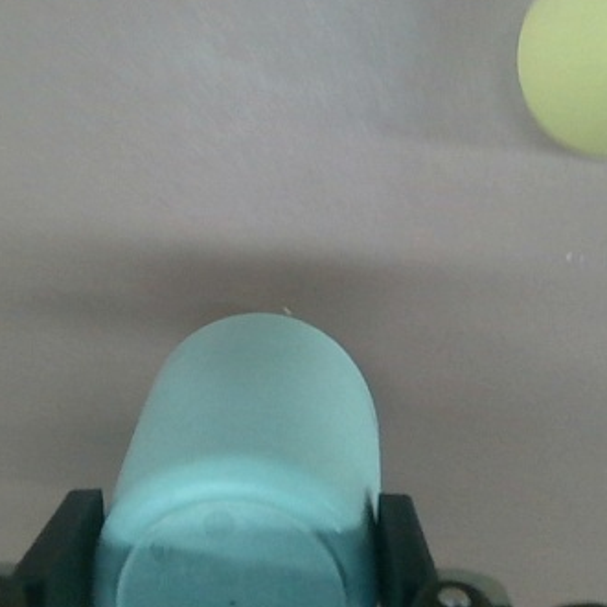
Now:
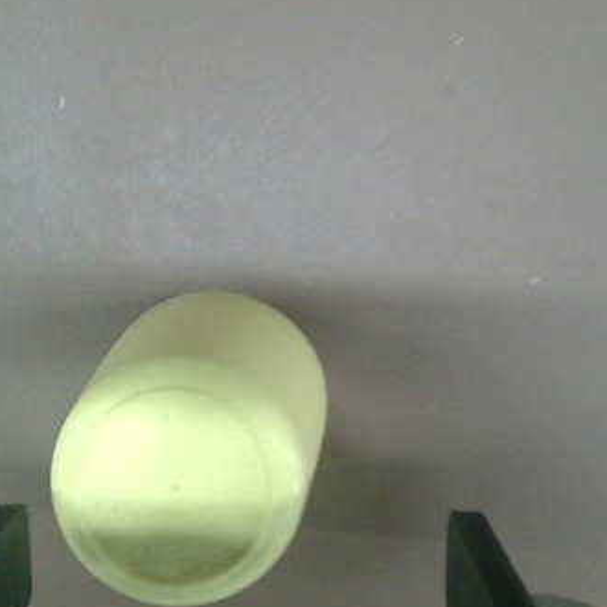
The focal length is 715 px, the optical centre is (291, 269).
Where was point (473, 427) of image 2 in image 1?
out of view
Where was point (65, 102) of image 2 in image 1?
out of view
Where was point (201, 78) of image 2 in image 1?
out of view
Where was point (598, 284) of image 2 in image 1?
out of view
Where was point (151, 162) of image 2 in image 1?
out of view
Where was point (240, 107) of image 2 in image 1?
out of view
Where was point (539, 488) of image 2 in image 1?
out of view
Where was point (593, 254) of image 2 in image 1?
out of view
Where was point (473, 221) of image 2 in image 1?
out of view
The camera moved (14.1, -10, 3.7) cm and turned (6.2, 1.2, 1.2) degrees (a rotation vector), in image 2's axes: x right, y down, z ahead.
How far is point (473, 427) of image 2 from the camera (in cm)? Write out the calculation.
In image 1: out of view, so can't triangulate
Depth ~ 23.7 cm
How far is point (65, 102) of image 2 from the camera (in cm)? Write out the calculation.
In image 1: out of view, so can't triangulate
Depth ~ 23.1 cm
